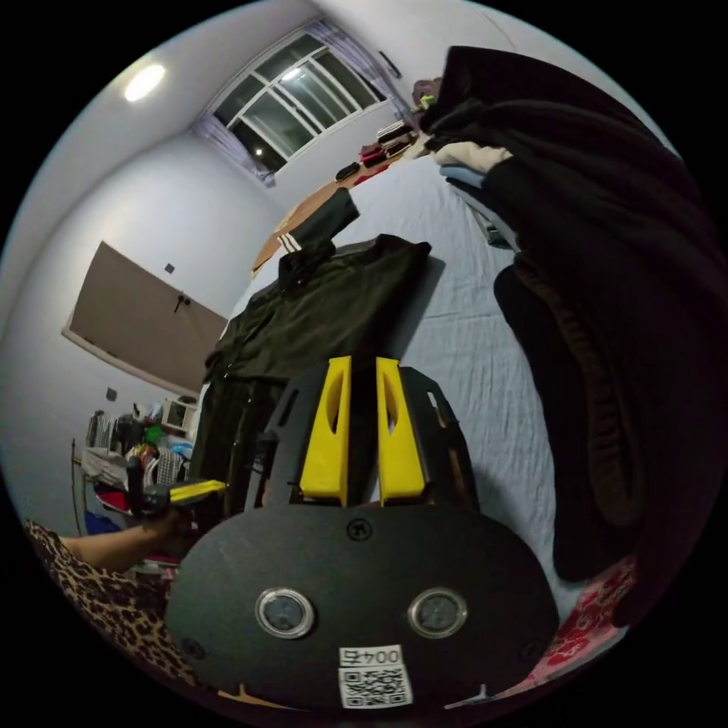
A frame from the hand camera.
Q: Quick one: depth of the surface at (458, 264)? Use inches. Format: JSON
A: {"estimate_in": 9.8}
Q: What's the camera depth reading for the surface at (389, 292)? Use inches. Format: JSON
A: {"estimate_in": 10.3}
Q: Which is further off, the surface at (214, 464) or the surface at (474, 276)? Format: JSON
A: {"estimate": "surface at (214, 464)"}
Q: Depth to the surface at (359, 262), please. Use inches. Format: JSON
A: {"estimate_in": 13.8}
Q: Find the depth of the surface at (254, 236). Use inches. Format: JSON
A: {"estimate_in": 96.3}
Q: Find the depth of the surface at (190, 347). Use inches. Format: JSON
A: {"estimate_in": 61.9}
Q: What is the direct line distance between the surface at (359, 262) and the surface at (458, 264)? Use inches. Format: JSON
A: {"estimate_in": 7.0}
